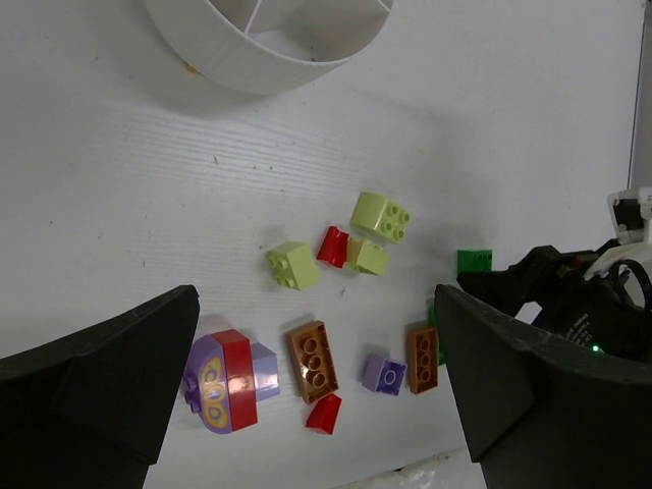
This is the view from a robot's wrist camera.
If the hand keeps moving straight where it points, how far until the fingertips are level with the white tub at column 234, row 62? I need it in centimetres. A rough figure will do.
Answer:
roughly 15 centimetres
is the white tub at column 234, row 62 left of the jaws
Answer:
yes
